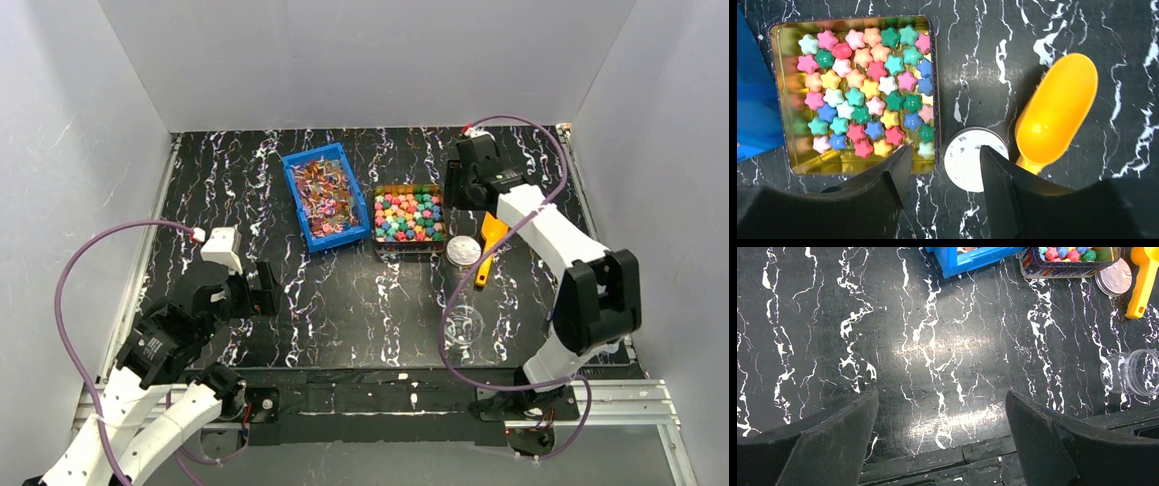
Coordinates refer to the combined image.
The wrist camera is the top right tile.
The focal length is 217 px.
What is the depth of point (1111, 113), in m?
0.268
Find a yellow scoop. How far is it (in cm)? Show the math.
Position in the image: (1055, 114)
Edge pixels: (1031, 98), (1080, 126)
Size in the image = √((1080 − 1031)² + (126 − 98)²) = 56 px
Actual size ≈ 6.1 cm
Distance = focal length × actual size ÷ size in the image = 217 × 6.1 ÷ 56 = 23.6 cm
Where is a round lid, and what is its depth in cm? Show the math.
Position in the image: (968, 149)
Edge pixels: (954, 183), (993, 131)
Size in the image = √((993 − 954)² + (183 − 131)²) = 65 px
Actual size ≈ 8.4 cm
Distance = focal length × actual size ÷ size in the image = 217 × 8.4 ÷ 65 = 28.0 cm
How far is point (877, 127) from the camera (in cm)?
26.7
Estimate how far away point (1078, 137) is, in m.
0.275
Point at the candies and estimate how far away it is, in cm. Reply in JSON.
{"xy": [869, 90], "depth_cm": 26.1}
